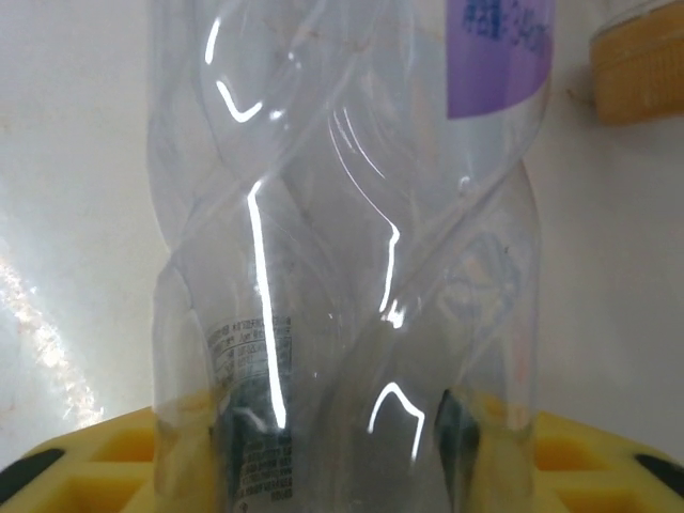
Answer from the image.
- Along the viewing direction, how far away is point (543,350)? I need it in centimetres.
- It's about 10.1 centimetres away.
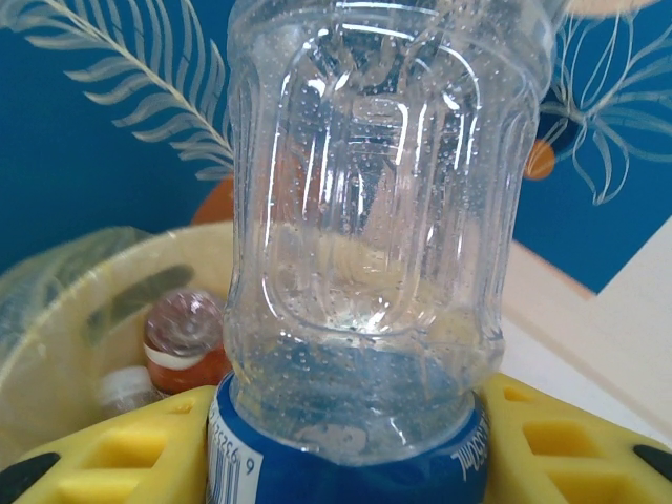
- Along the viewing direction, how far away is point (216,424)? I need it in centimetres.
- It's about 6.9 centimetres away.
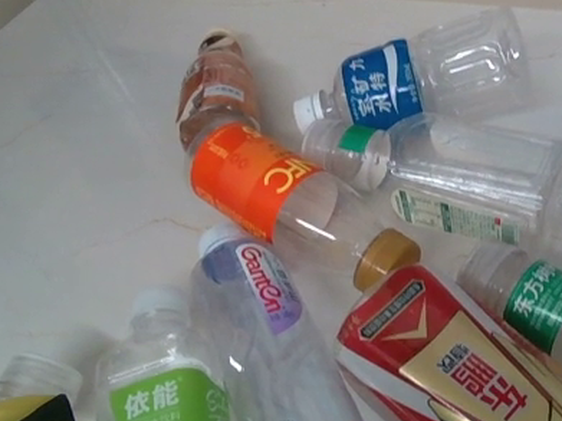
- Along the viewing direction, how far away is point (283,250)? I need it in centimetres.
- It's about 33.2 centimetres away.
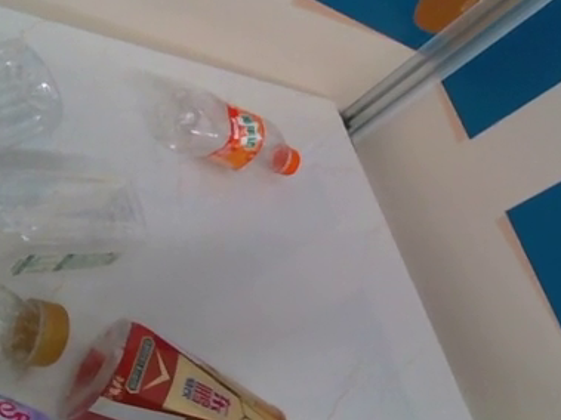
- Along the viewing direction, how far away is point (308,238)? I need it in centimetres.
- It's about 63.7 centimetres away.
